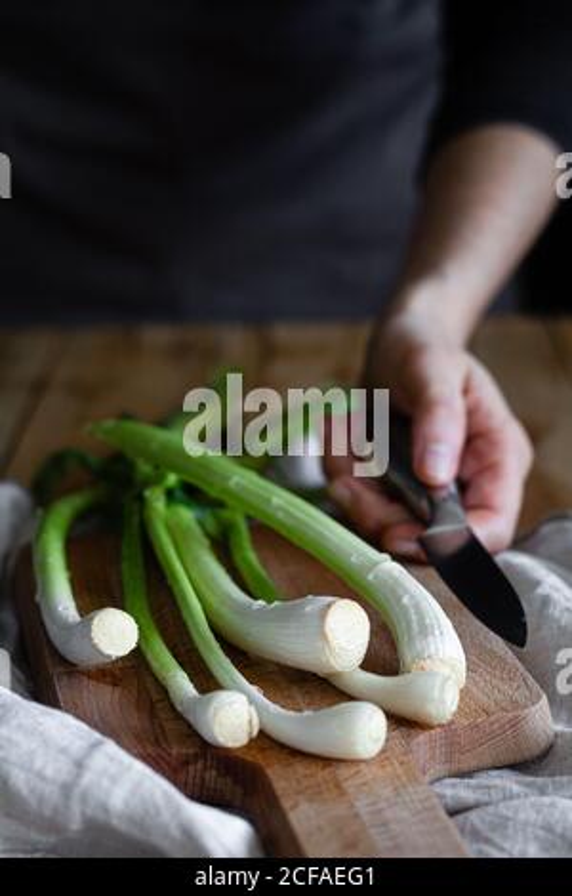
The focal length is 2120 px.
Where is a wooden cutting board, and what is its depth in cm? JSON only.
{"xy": [271, 767], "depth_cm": 104.2}
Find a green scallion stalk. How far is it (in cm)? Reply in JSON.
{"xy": [317, 540], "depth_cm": 121.8}
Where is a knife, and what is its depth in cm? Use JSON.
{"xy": [454, 544], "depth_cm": 123.1}
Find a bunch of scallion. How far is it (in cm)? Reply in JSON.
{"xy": [245, 609], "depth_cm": 115.0}
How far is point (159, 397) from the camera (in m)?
1.64
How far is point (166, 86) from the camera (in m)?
1.79
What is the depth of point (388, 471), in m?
1.33
